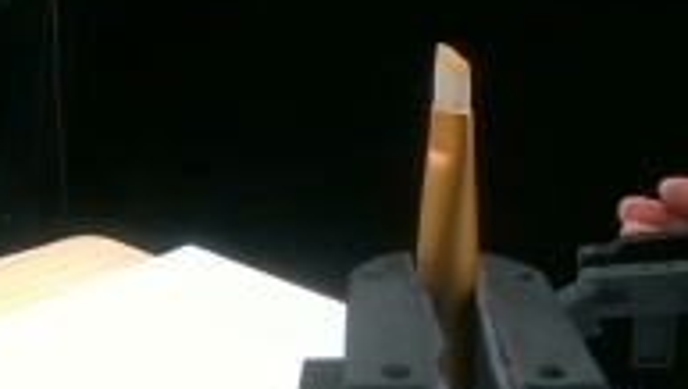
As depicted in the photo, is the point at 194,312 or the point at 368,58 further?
the point at 368,58

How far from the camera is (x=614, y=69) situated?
1.125 meters

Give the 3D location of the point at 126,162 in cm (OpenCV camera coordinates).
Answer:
(-44.5, -6.2, 161.7)

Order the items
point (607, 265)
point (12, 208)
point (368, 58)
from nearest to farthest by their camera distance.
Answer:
point (607, 265)
point (368, 58)
point (12, 208)

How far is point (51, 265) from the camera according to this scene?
0.599 meters

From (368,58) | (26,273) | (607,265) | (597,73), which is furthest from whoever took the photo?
(368,58)

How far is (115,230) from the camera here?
1.652 meters

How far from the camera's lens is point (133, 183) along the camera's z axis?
63.14 inches

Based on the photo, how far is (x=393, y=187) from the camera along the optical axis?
1323 mm

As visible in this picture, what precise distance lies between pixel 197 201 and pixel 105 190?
0.725 ft

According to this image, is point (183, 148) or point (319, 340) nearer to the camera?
point (319, 340)

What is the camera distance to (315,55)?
135.4 cm

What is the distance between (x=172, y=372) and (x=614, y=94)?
88.1cm

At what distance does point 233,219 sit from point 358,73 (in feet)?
1.261

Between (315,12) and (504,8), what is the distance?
329 millimetres

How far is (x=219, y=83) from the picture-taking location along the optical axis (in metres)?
1.459

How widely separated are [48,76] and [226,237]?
1.402ft

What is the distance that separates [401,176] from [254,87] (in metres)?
0.321

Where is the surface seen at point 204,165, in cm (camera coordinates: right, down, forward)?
(-26.5, -5.1, 150.6)

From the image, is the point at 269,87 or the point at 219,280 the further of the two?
the point at 269,87

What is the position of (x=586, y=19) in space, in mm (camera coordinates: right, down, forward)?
(350, -250, 1132)

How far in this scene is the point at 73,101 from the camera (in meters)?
1.470

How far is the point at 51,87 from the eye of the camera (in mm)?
1431
